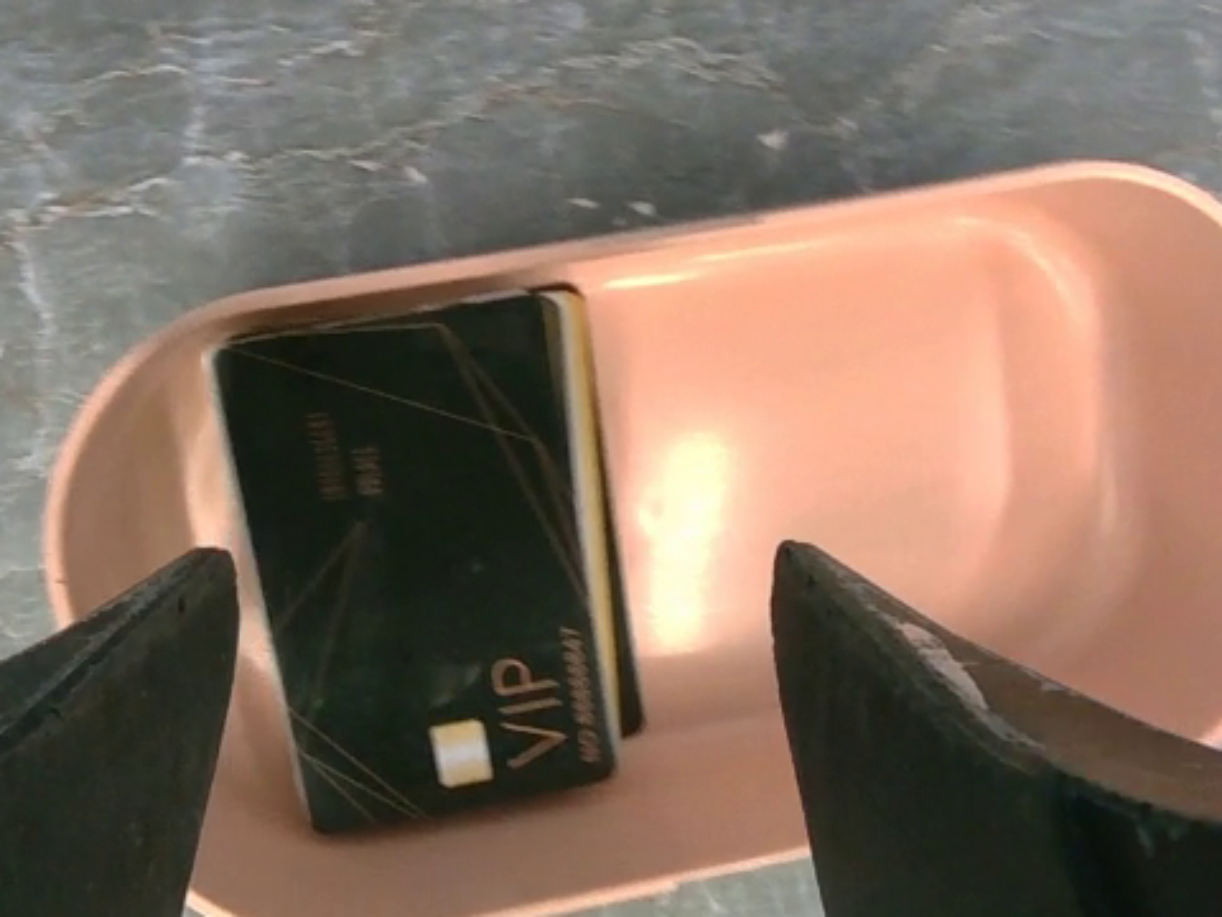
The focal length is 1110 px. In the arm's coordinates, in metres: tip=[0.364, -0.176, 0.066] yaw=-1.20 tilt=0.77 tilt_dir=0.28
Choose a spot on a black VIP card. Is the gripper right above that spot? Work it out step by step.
Black VIP card: at (411, 421)
Going straight down, the gripper lands at: (484, 526)
Gap right in the picture ≈ -0.012 m
Gap up in the picture ≈ 0.018 m
Picture right, in the arm's axes = (cos(yaw), sin(yaw)) = (cos(-1.20), sin(-1.20)) = (0.362, -0.932)
Picture up, in the arm's axes = (-sin(yaw), cos(yaw)) = (0.932, 0.362)
Move = gap right × picture right + gap up × picture up = -0.012 × (0.362, -0.932) + 0.018 × (0.932, 0.362) = (0.012, 0.018) m
Goal = tip + move = (0.364, -0.176) + (0.012, 0.018) = (0.376, -0.158) m
Distance to move = √(0.012² + 0.018²) = 0.022 m
Lined up (within 0.02 m)? 0.022 ≥ 0.02, so no
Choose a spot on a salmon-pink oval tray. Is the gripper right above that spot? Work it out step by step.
Salmon-pink oval tray: at (958, 380)
Going straight down, the gripper lands at: (484, 526)
Gap right in the picture ≈ 0.089 m
Gap up in the picture ≈ 0.022 m
Picture right, in the arm's axes = (cos(yaw), sin(yaw)) = (cos(-1.20), sin(-1.20)) = (0.362, -0.932)
Picture up, in the arm's axes = (-sin(yaw), cos(yaw)) = (0.932, 0.362)
Move = gap right × picture right + gap up × picture up = 0.089 × (0.362, -0.932) + 0.022 × (0.932, 0.362) = (0.053, -0.075) m
Goal = tip + move = (0.364, -0.176) + (0.053, -0.075) = (0.417, -0.251) m
Distance to move = √(0.053² + (-0.075)²) = 0.092 m
Lined up (within 0.02 m)? 0.092 ≥ 0.02, so no
